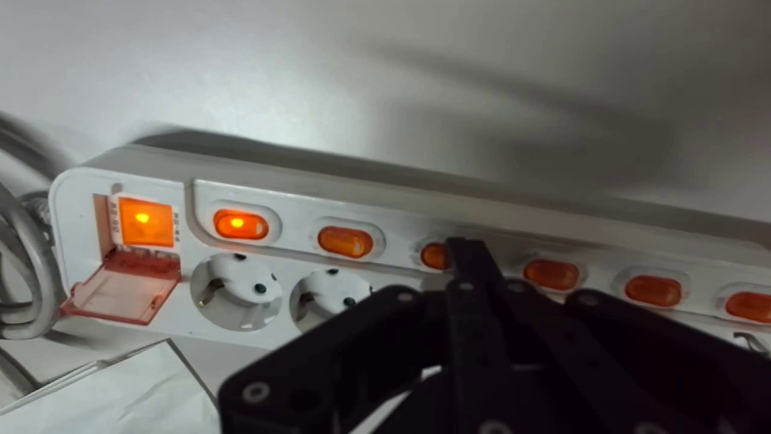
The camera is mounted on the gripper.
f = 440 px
How long is it, the sixth switch at 240,224 (mm)? Just the number. -> 23
Tell me the distance from the camera to the sixth switch at 240,224. Answer in mm. Just the number. -> 177
Compute the depth of the main switch at 146,221 in camera coordinates. Answer in mm. Just the number. -> 180
